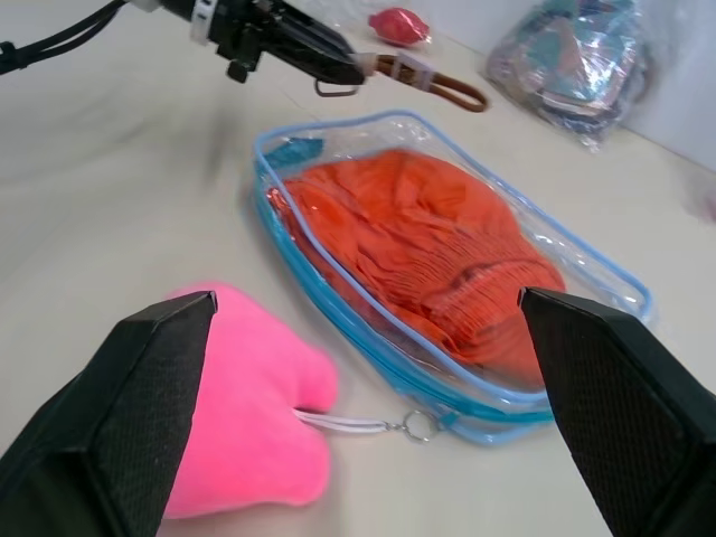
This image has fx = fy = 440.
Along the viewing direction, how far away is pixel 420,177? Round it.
Maybe 0.33m.
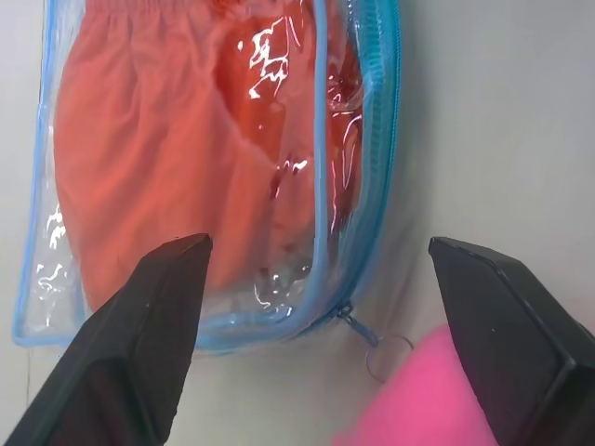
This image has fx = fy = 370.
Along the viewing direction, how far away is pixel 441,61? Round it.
Maybe 0.13m.
